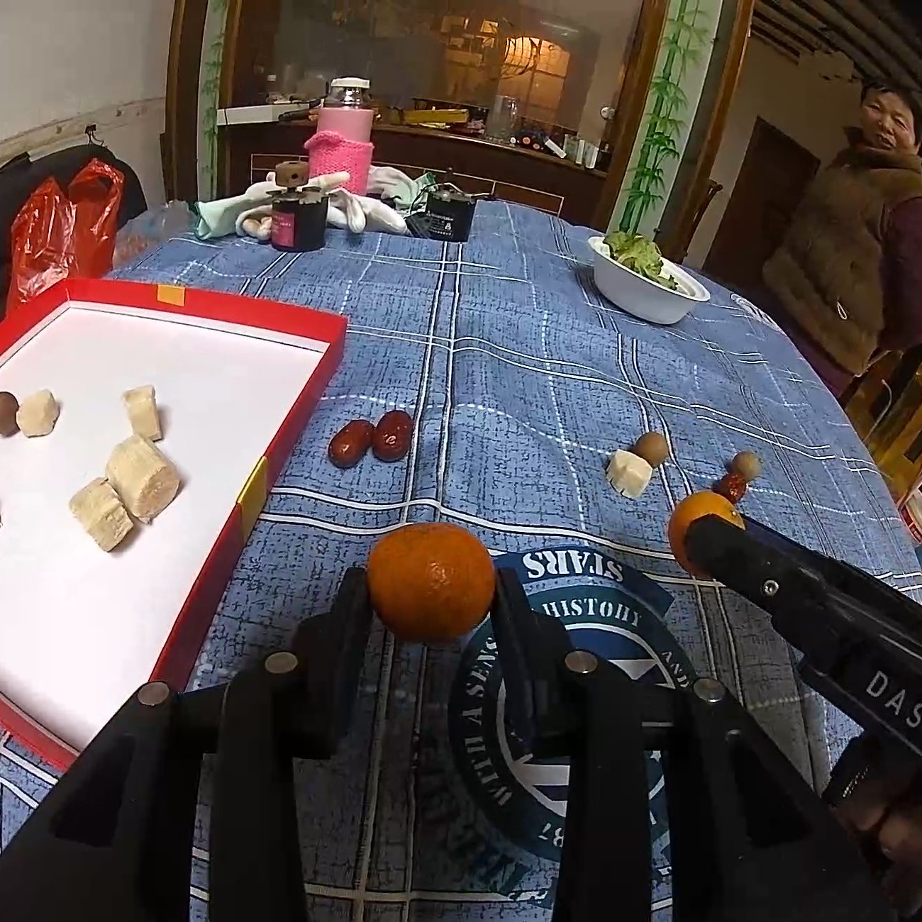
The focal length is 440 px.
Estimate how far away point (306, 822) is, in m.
0.096
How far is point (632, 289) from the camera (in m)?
0.376
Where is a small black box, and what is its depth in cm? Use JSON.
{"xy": [448, 220], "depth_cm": 43.6}
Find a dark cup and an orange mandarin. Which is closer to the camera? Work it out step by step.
Dark cup: pixel (299, 220), depth ≈ 35.5 cm
Orange mandarin: pixel (432, 584), depth ≈ 10.1 cm
Comparison: 10.1 < 35.5
Closer: orange mandarin
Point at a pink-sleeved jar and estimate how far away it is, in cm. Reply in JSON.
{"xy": [343, 139], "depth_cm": 39.7}
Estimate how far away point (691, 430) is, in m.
0.276
